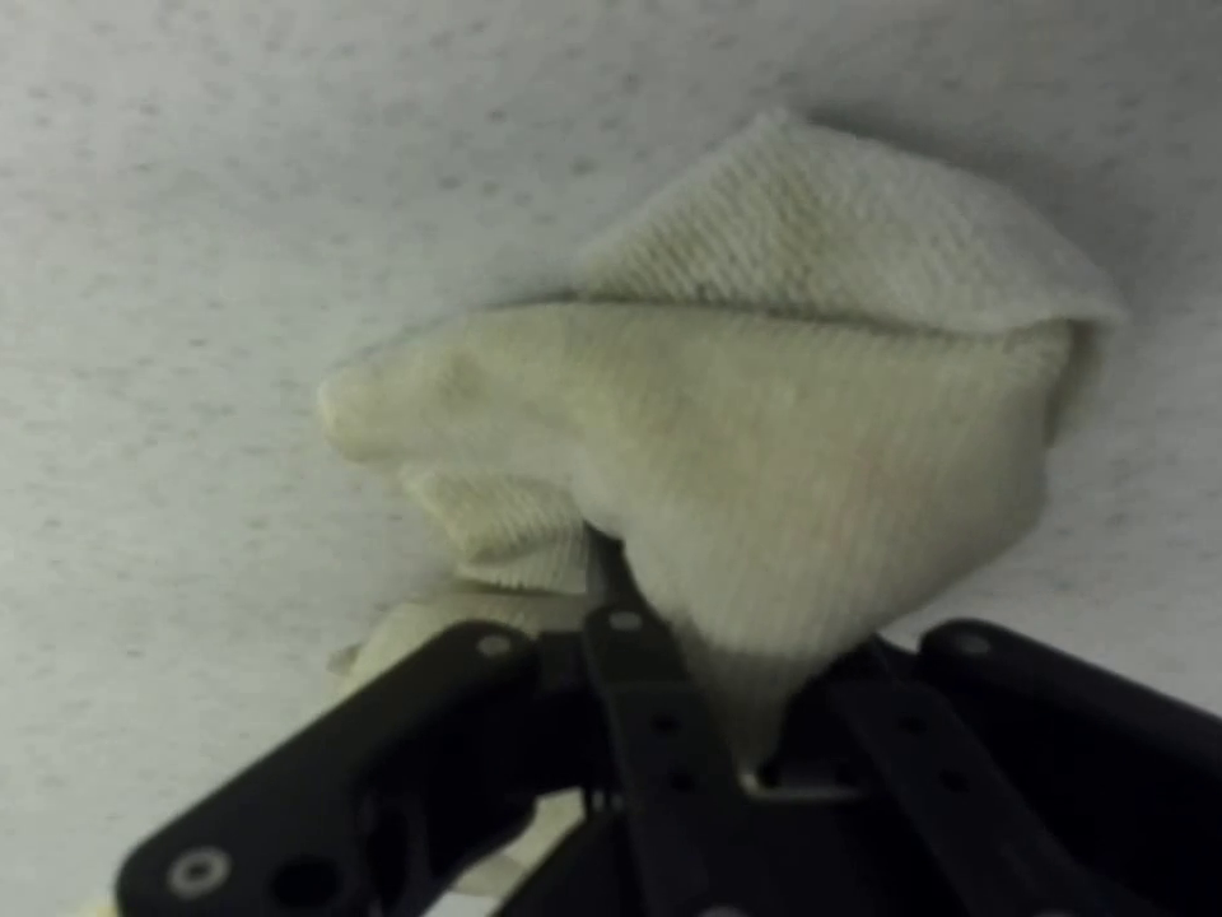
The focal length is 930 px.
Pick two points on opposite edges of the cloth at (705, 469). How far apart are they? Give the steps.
Real size ≈ 15.1 cm
Edges: (343, 687), (1075, 248)
Size in pixels = √((1075 − 343)² + (687 − 248)²) = 854 px
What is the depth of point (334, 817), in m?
0.09
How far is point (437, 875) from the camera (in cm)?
11.1
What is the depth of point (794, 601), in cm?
12.3
